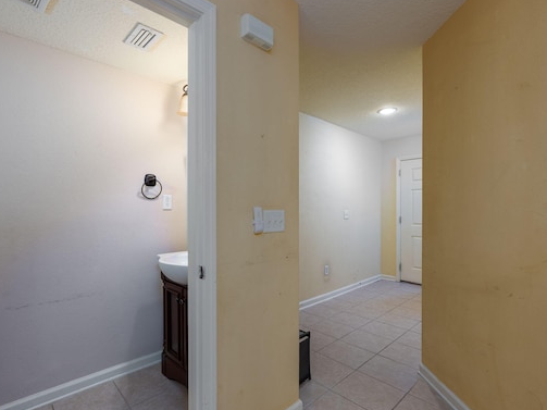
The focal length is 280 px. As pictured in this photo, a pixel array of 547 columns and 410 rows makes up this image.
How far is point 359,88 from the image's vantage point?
278cm

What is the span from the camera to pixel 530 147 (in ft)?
4.30

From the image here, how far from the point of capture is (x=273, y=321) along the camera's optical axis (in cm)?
145

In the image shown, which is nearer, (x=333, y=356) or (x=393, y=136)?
(x=333, y=356)

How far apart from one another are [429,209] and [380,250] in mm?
3044

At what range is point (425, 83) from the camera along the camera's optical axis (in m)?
2.06

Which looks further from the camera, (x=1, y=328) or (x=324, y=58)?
(x=324, y=58)

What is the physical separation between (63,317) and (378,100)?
3.38 m

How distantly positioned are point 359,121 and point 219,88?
297cm

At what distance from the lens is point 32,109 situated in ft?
5.13

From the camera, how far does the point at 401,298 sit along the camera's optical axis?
382cm

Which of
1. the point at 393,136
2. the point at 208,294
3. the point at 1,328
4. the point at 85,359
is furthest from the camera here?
the point at 393,136

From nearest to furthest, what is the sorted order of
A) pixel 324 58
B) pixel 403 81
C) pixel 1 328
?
1. pixel 1 328
2. pixel 324 58
3. pixel 403 81

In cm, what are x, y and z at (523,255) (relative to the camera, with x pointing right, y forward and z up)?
(109, 134, -22)

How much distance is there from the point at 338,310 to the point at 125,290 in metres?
2.39

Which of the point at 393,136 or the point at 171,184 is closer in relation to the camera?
the point at 171,184

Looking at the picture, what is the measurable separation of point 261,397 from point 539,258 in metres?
1.38

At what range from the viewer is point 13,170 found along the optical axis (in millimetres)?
1496

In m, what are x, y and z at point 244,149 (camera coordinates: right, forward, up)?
(-0.15, 1.31, 0.26)

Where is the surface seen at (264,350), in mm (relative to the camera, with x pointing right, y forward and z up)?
(-53, 1401, -744)

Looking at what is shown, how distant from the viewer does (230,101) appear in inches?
49.6

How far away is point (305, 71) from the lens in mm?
2419

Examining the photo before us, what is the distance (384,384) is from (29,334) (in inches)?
90.6
